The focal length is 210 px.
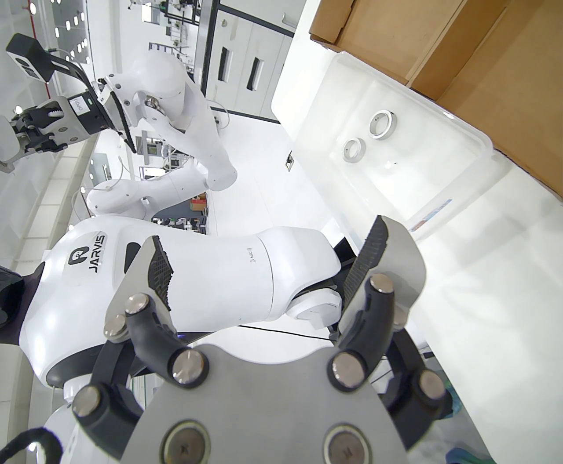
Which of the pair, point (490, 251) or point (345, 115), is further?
point (345, 115)

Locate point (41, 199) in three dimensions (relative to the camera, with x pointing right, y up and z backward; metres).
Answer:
(-4.482, 0.496, -3.945)

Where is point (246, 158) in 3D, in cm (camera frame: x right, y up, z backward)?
(-32.5, 91.3, -290.8)

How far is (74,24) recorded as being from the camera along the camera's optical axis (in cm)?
356.0

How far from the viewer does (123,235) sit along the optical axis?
0.375 metres

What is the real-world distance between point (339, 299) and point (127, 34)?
591.0cm

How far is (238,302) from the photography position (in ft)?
1.425

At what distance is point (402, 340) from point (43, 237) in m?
5.667

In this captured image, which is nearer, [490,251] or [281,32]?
[490,251]

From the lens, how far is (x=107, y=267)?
0.323m

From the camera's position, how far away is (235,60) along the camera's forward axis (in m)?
0.799

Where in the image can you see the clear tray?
(404,161)

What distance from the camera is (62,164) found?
425.8 cm

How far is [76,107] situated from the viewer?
27.9 centimetres

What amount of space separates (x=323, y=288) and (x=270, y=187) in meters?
1.855

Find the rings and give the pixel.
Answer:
[381, 124]

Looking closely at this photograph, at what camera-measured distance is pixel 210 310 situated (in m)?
0.406

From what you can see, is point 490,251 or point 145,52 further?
point 145,52

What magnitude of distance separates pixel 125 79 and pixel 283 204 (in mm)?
1762
